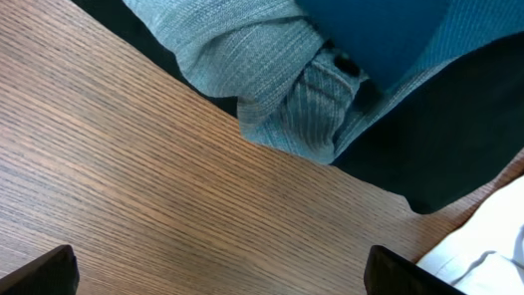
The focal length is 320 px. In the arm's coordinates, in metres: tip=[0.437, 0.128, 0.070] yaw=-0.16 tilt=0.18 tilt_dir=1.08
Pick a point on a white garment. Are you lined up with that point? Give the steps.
White garment: pixel (485, 259)
Going straight down, the gripper lands at: (213, 168)
Offset right in the picture ≈ 0.173 m
Offset up in the picture ≈ -0.064 m
Picture right, in the arm's axes = (cos(yaw), sin(yaw)) = (cos(-0.16), sin(-0.16)) = (0.987, -0.159)
Picture up, in the arm's axes = (-sin(yaw), cos(yaw)) = (0.159, 0.987)
Move = offset right × picture right + offset up × picture up = 0.173 × (0.987, -0.159) + (-0.064) × (0.159, 0.987) = (0.161, -0.091) m
New position = tip + move = (0.437, 0.128) + (0.161, -0.091) = (0.598, 0.037) m
Distance to move = √(0.161² + (-0.091)²) = 0.185 m
Lined up (within 0.02 m)? 0.185 ≥ 0.02, so no
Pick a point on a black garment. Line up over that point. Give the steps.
Black garment: pixel (438, 147)
Going straight down, the gripper lands at: (213, 168)
Offset right in the picture ≈ 0.097 m
Offset up in the picture ≈ 0.022 m
Picture right, in the arm's axes = (cos(yaw), sin(yaw)) = (cos(-0.16), sin(-0.16)) = (0.987, -0.159)
Picture up, in the arm's axes = (-sin(yaw), cos(yaw)) = (0.159, 0.987)
Move = offset right × picture right + offset up × picture up = 0.097 × (0.987, -0.159) + 0.022 × (0.159, 0.987) = (0.099, 0.006) m
New position = tip + move = (0.437, 0.128) + (0.099, 0.006) = (0.536, 0.134) m
Distance to move = √(0.099² + 0.006²) = 0.099 m
Already lined up (within 0.02 m)? 0.099 ≥ 0.02, so no
